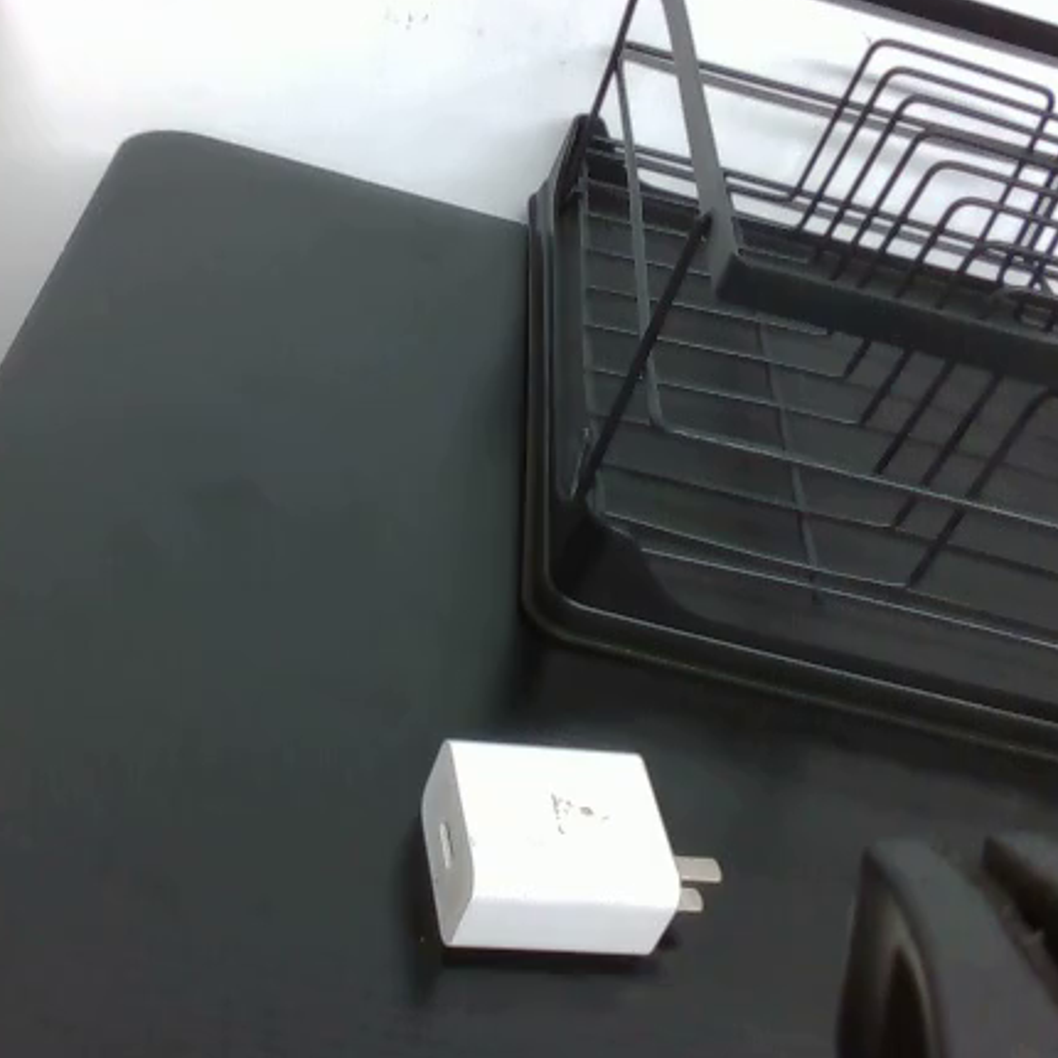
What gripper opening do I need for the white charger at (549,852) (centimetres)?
6.0
